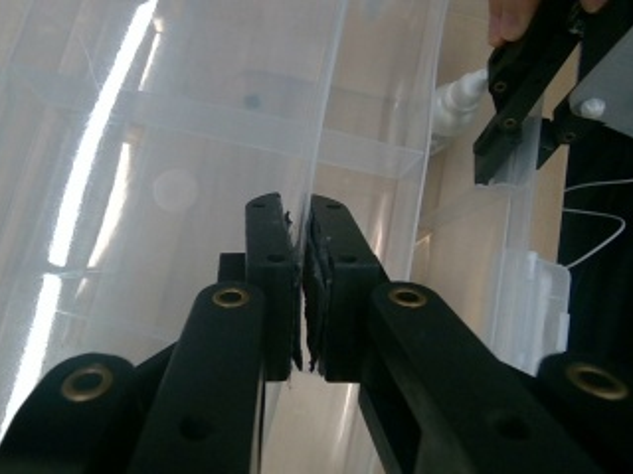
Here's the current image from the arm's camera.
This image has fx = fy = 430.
To grasp the small white bottle at (457, 95), what opening width is needed? I need it in centimetres. Reply in plain English.
=> Just about 2.6 centimetres.
